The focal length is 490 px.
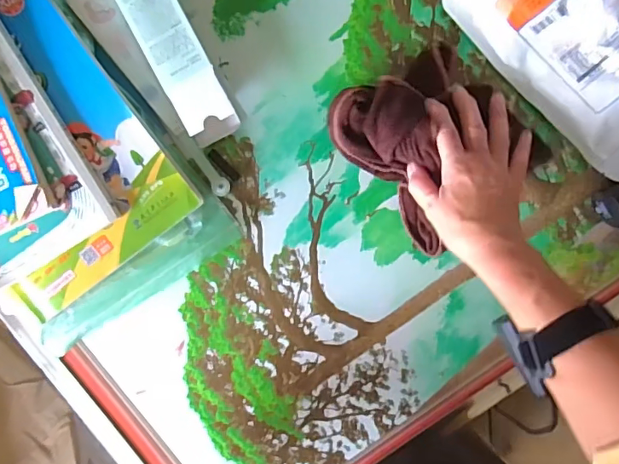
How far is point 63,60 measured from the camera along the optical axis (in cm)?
44.4

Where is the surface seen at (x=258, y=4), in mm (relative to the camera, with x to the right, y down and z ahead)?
(-50, -222, 483)

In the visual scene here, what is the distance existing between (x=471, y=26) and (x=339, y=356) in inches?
13.67

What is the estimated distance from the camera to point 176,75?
438mm

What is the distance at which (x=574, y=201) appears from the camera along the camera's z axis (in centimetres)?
49.2

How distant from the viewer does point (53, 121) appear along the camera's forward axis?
435 mm

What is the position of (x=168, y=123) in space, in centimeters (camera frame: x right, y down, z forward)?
(-13.5, -10.4, 46.5)

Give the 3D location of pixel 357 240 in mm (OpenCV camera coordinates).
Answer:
(48, 9, 497)

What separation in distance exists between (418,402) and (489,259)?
7.80 inches

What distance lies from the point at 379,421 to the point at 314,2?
1.404ft

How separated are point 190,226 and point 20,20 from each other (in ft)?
0.778

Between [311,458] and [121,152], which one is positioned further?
[311,458]

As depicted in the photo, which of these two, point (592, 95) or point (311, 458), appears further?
point (311, 458)

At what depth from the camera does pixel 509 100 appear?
0.482 m

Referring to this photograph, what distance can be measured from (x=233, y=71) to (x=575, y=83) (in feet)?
1.052

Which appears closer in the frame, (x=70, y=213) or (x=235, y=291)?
(x=70, y=213)

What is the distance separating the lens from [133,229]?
17.90 inches

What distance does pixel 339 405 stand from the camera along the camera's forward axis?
1.671 ft

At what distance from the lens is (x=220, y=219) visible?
48.1 cm

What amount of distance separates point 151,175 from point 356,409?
1.034ft

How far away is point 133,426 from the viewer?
52.2 centimetres
